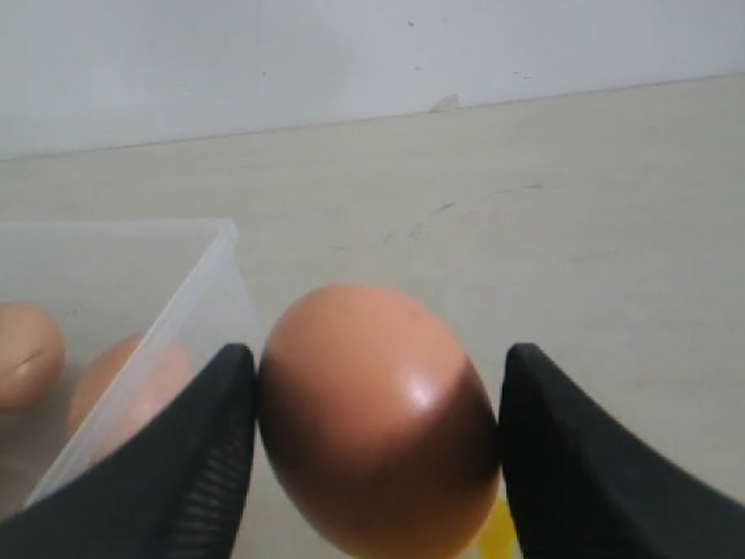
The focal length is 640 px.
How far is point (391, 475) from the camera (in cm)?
10.5
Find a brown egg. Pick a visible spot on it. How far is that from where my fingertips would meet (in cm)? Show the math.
Where the fingertips would meet: pixel (380, 390), depth ≈ 12.0 cm
Brown egg: pixel (378, 425), depth ≈ 10.5 cm
Ahead = object depth - fingertip depth = 10.5 - 12.0 = -1.5 cm
Right of the fingertips ≈ 0.0 cm
Down from the fingertips ≈ 0.2 cm
Straight-line distance = sqrt(ahead^2 + right^2 + down^2) = sqrt((-1.5)^2 + 0.0^2 + 0.2^2) = 1.5 cm
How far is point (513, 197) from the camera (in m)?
0.353
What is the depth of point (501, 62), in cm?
42.9
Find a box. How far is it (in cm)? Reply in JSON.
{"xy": [113, 278], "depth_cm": 33.4}
